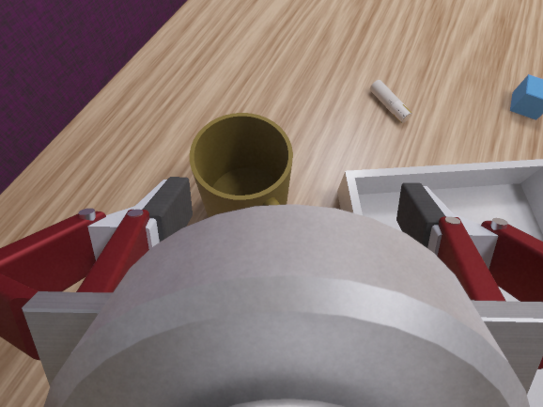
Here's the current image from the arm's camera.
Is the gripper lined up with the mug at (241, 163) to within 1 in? No.
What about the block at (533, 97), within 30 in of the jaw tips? Yes.
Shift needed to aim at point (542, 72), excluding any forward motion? 11.1 in right / 0.5 in up.
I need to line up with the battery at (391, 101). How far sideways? 3.7 in right.
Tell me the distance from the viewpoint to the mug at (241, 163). 12.4 in.
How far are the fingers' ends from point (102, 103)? 11.1 in.
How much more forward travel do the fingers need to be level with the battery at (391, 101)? 9.1 in.
